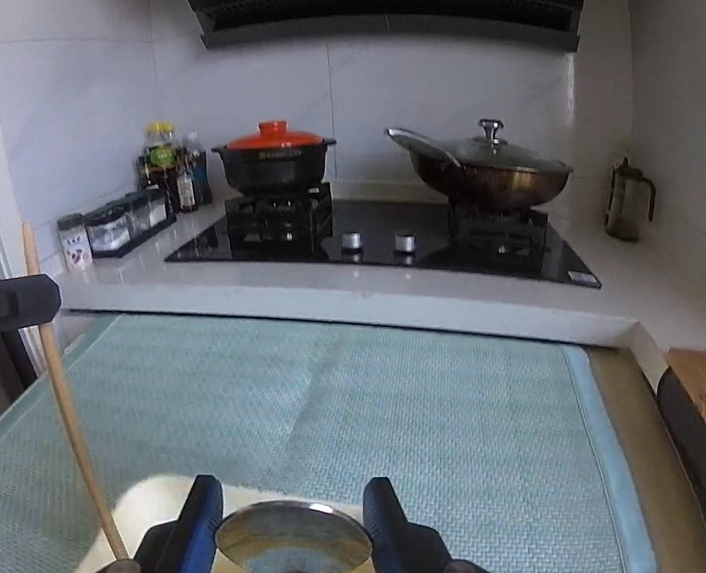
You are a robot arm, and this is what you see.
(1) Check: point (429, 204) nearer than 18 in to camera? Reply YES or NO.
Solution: NO
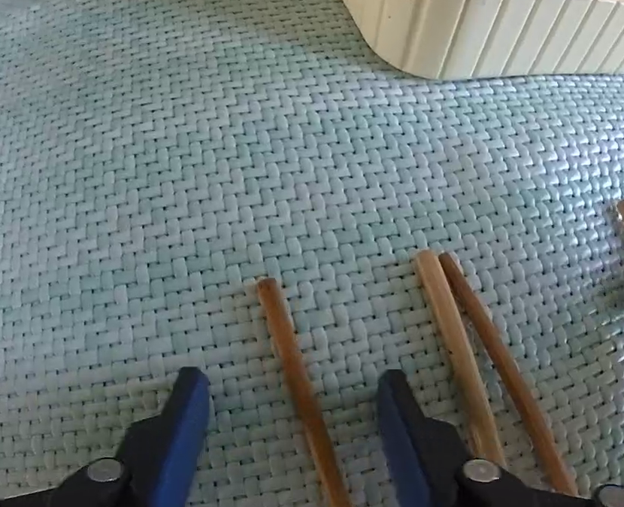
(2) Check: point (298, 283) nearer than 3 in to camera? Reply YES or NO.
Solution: NO
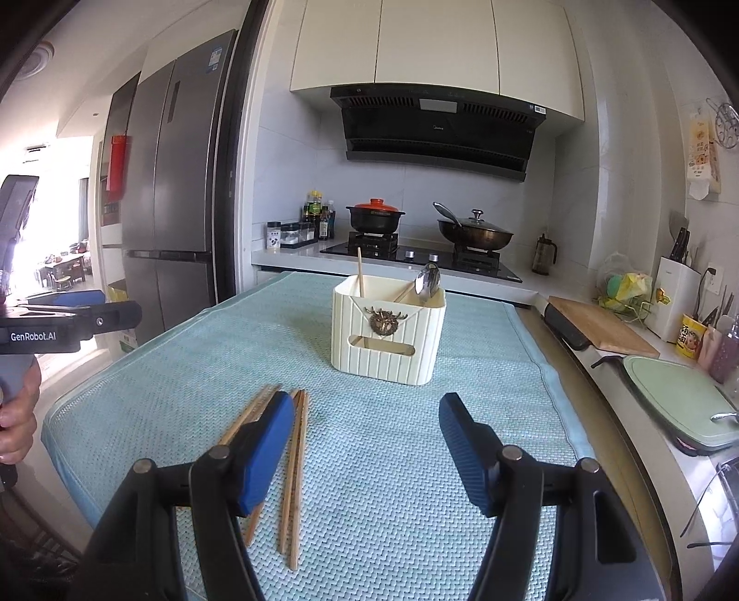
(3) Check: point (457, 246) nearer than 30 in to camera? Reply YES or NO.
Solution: NO
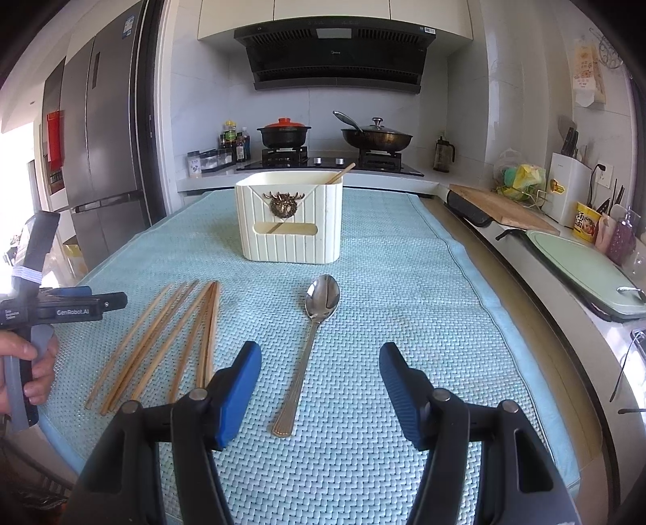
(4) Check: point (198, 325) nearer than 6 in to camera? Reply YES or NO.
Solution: NO
